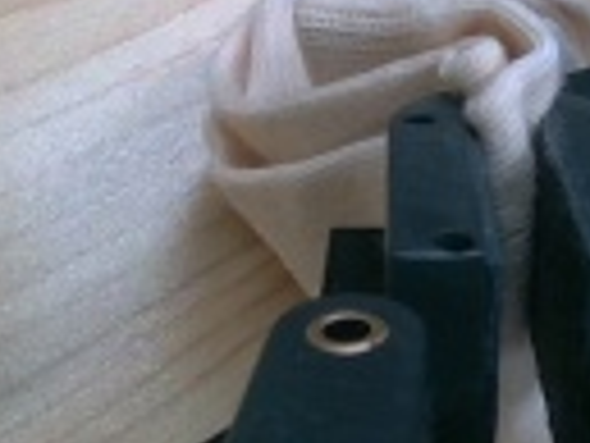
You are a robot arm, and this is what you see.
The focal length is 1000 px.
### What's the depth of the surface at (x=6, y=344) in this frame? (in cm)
The camera is 14.1cm from the surface at (x=6, y=344).

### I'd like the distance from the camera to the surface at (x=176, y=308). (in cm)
About 14.9cm from the camera.

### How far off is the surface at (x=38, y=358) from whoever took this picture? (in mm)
About 141mm.

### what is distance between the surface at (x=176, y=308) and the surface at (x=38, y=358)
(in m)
That's roughly 0.020m.

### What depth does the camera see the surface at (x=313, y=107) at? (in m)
Depth: 0.123m.

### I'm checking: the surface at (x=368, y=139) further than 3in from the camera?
yes

